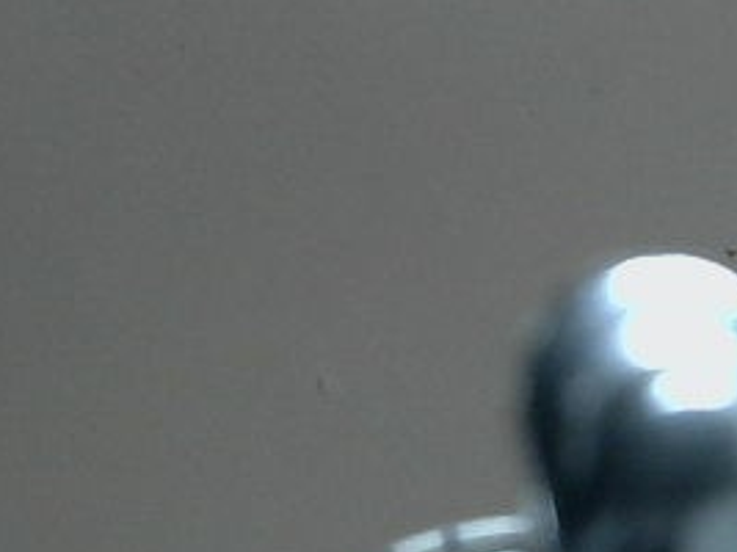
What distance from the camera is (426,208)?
0.293 metres

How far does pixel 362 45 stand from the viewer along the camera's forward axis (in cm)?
32.0

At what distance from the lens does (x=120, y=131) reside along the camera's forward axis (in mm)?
313

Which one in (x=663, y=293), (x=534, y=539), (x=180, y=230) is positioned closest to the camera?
(x=534, y=539)

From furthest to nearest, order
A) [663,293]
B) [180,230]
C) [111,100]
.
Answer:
[111,100] → [180,230] → [663,293]

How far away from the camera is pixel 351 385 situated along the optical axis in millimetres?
272

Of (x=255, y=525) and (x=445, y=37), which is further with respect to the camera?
(x=445, y=37)

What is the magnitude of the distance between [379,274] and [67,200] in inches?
3.06

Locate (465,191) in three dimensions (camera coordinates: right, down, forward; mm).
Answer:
(22, -19, 295)

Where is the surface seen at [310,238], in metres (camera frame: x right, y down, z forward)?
(-0.013, -0.008, 0.292)

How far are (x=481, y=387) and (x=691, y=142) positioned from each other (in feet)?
0.261

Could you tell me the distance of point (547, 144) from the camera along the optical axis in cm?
29.9

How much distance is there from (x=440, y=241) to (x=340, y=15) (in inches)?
2.86

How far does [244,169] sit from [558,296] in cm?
8.1

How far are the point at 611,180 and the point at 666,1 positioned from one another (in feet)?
0.185

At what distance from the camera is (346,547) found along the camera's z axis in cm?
25.3

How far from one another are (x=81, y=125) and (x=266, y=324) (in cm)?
7.5

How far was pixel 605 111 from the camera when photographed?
303 millimetres

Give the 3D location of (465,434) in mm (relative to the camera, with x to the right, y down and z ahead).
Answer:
(20, 33, 264)

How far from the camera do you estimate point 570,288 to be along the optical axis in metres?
0.279

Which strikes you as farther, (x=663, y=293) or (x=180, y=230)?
(x=180, y=230)

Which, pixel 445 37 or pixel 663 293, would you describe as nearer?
pixel 663 293

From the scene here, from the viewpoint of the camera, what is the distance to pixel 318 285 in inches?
11.23
